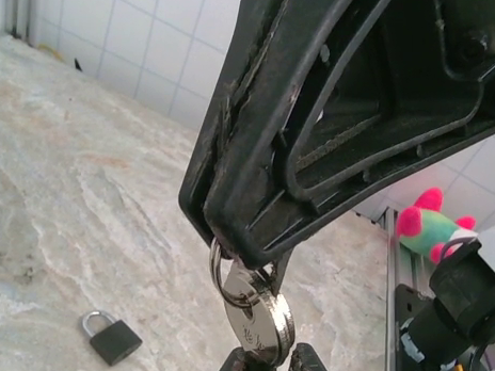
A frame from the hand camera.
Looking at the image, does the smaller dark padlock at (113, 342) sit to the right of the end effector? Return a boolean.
false
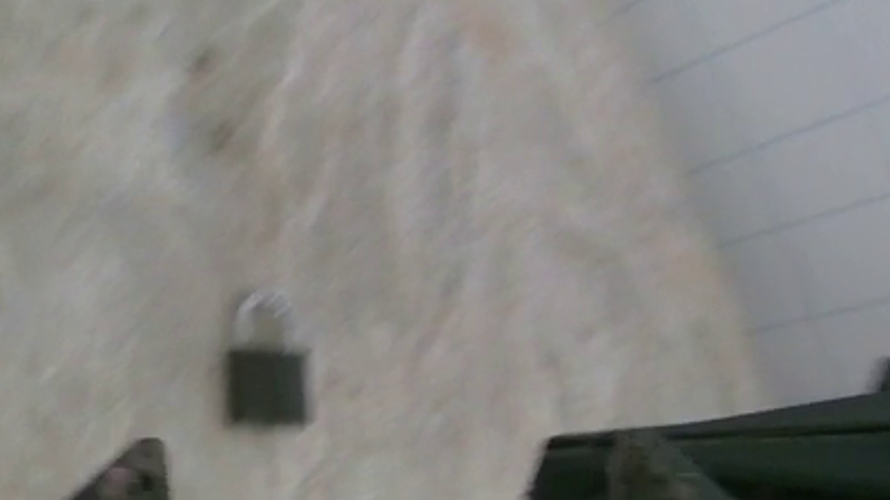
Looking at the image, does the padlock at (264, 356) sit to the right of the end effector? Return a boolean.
false
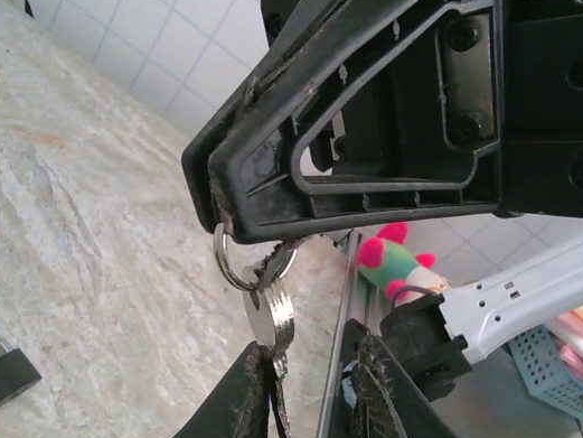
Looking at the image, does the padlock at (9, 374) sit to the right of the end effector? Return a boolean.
false
